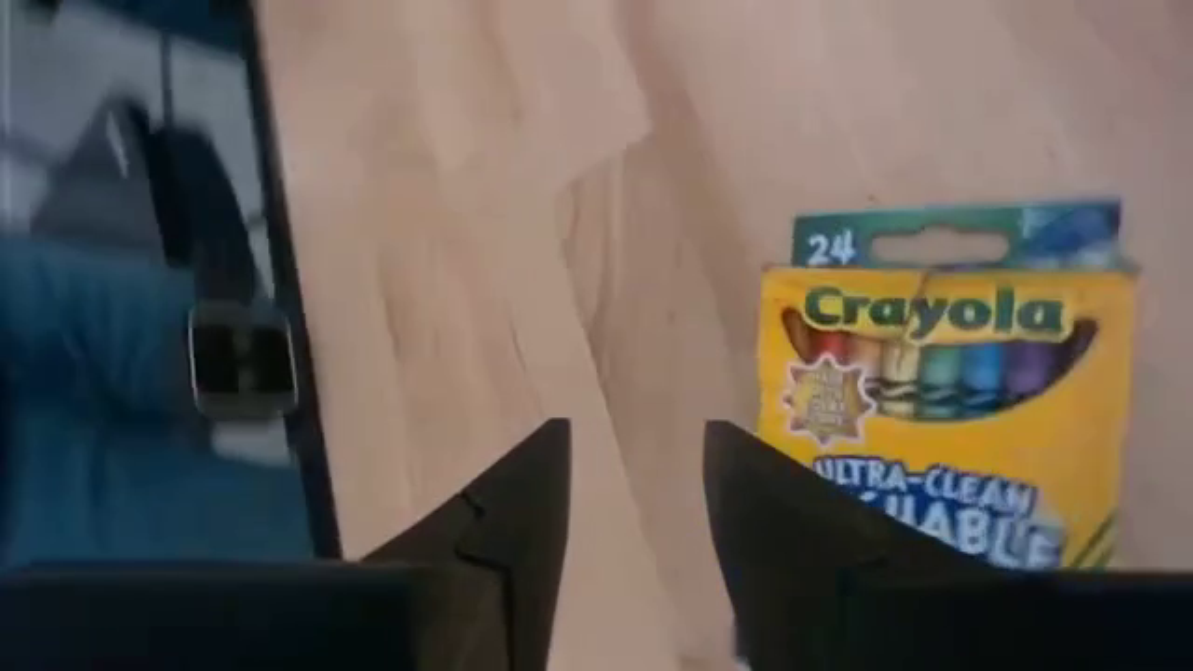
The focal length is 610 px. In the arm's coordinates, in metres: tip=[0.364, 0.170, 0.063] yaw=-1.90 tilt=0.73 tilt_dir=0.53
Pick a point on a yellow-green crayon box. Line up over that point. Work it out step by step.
Yellow-green crayon box: at (992, 474)
Where the gripper would land: (779, 424)
Offset right in the image ≈ 0.051 m
Offset up in the image ≈ -0.008 m
Image right, in the arm's axes = (cos(yaw), sin(yaw)) = (cos(-1.90), sin(-1.90)) = (-0.323, -0.946)
Image up, in the arm's axes = (-sin(yaw), cos(yaw)) = (0.946, -0.323)
Move = offset right × image right + offset up × image up = 0.051 × (-0.323, -0.946) + (-0.008) × (0.946, -0.323) = (-0.024, -0.046) m
Target = tip + move = (0.364, 0.170) + (-0.024, -0.046) = (0.340, 0.124) m
Length of the move = √((-0.024)² + (-0.046)²) = 0.052 m
Lined up before moving (within 0.02 m)? 0.052 ≥ 0.02, so no
